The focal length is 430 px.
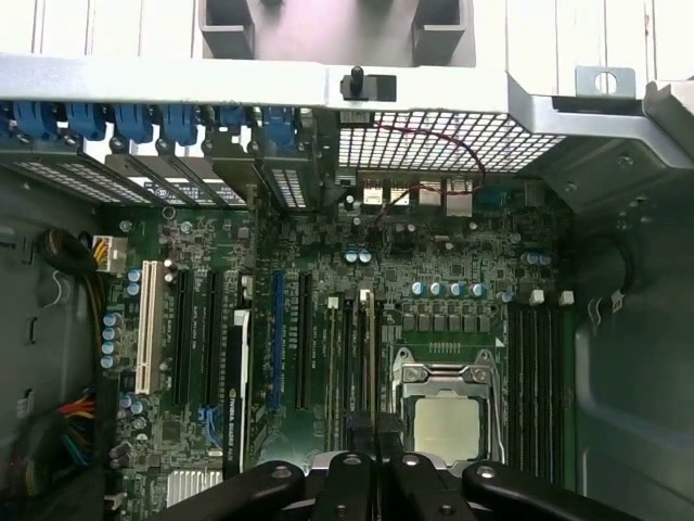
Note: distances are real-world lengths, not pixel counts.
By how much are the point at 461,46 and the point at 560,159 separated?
0.483 ft

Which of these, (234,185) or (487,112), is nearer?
(487,112)

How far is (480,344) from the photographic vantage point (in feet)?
0.965

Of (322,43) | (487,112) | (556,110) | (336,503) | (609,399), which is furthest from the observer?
(322,43)

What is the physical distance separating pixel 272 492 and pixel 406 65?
1.020 feet

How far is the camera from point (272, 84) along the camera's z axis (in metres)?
0.150

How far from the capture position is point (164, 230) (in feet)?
0.965

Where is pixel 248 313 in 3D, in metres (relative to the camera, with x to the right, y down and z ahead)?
(-0.051, 0.024, 0.227)

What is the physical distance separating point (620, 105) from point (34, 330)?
302mm

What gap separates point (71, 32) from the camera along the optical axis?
32.5cm

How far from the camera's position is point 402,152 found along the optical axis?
0.236 metres

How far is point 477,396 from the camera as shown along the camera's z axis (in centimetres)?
28.7

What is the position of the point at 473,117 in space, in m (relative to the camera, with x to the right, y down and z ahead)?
(0.057, -0.066, 0.190)

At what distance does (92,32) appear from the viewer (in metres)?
0.326

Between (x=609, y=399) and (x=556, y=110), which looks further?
(x=609, y=399)

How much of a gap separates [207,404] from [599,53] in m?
0.393

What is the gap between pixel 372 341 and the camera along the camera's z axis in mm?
287

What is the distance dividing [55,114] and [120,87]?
55 millimetres

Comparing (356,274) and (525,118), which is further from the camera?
(356,274)

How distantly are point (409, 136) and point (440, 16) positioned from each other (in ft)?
0.486

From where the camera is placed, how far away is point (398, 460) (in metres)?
0.116

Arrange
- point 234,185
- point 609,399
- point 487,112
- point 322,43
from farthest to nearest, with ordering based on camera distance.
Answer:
point 322,43, point 609,399, point 234,185, point 487,112

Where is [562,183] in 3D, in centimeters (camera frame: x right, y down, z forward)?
(12.4, -4.7, 24.4)
